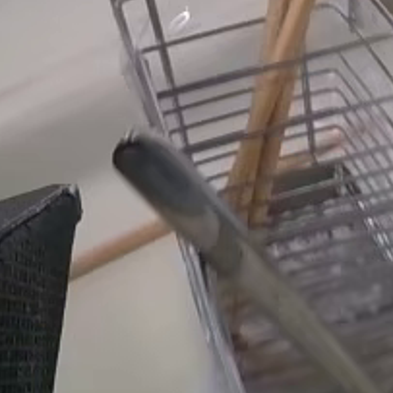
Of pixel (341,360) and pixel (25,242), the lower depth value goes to pixel (25,242).
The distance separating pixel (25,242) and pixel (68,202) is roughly 1.7 cm.
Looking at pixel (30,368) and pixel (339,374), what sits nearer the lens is pixel (30,368).
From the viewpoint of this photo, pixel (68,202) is 9.7 cm away.
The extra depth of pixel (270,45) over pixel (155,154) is 12.4 cm.
